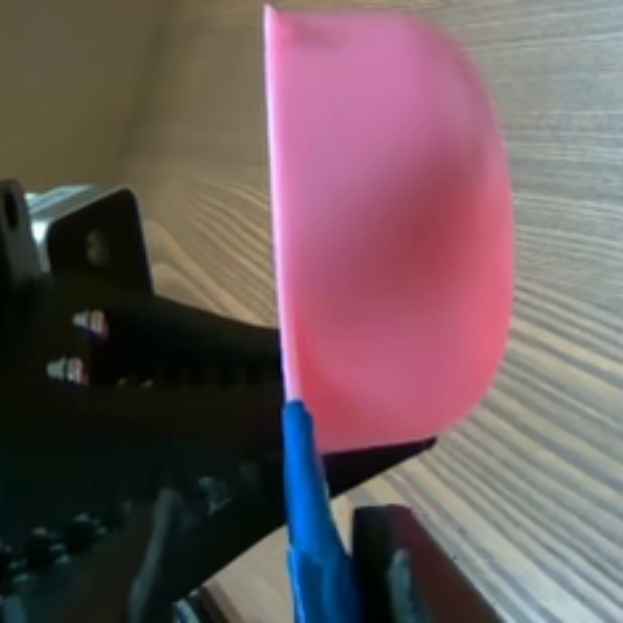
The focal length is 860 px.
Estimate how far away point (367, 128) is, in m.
0.120
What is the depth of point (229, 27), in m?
0.682
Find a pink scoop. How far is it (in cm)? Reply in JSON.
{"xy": [393, 192], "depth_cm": 12.0}
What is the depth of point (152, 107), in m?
0.809
